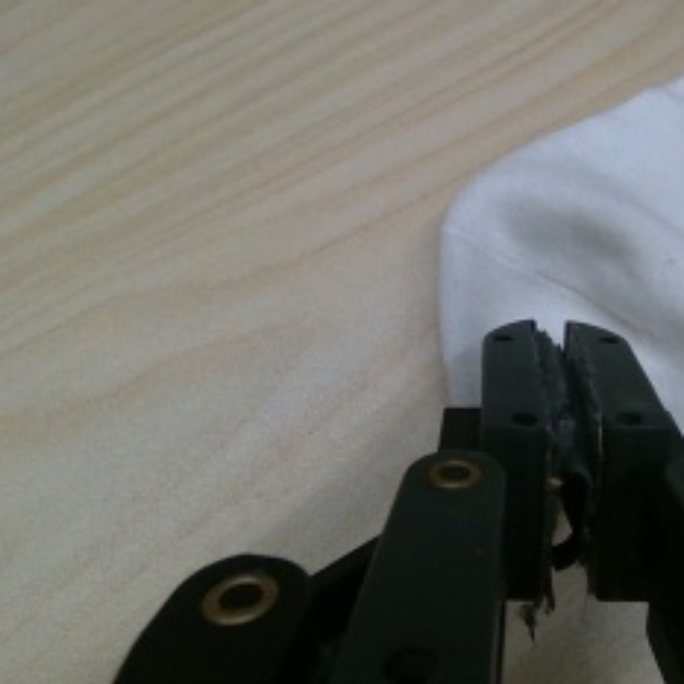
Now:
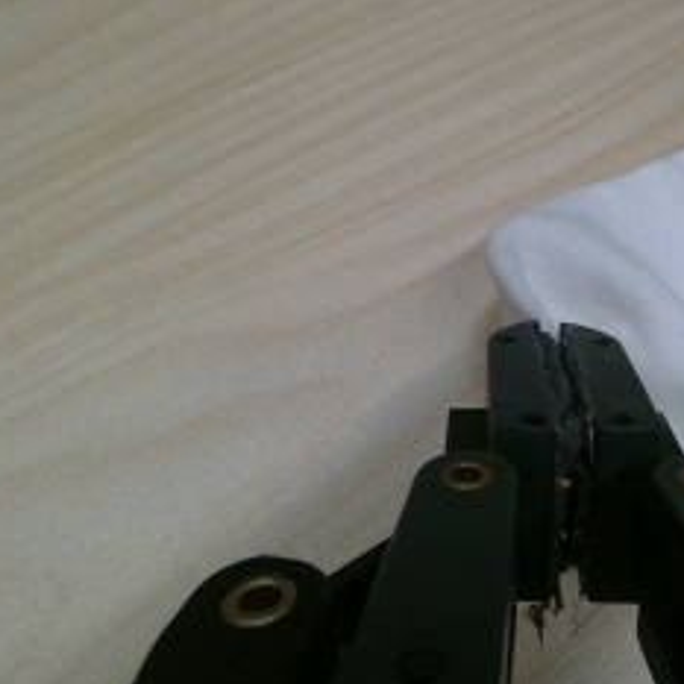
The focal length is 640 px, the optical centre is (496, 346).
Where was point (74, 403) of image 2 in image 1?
[19, 364]
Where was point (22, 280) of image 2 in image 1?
out of view
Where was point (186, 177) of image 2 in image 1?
[130, 134]
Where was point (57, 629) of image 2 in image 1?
[3, 588]
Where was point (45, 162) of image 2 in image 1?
out of view
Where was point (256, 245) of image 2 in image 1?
[202, 197]
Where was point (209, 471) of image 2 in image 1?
[156, 425]
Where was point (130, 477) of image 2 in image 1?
[76, 434]
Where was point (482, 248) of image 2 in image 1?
[437, 186]
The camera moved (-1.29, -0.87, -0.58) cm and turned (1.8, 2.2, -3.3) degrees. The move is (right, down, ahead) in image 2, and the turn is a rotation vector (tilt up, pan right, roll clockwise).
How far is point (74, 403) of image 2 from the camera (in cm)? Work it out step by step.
Same point in image 1: (19, 364)
Lens distortion: small
Corrected for the turn = (19, 364) rotated by (-1.8, -2.2, 3.3) degrees = (-22, 356)
Disparity in x = -22 - 74 = -96 px
Pixels from centre = -22 - 496 = -518 px
Depth = (focal length * move right - pixels from centre * move ahead) / disparity = (640 * (-1.29) - (-518) * (-0.58)) / (-96) = (-825.6 - 300.44) / (-96) = -1126.04 / (-96) = 11.7 cm
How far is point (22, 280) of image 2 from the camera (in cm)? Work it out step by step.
Same point in image 1: out of view, so can't triangulate
Depth by eye: about 12.5 cm
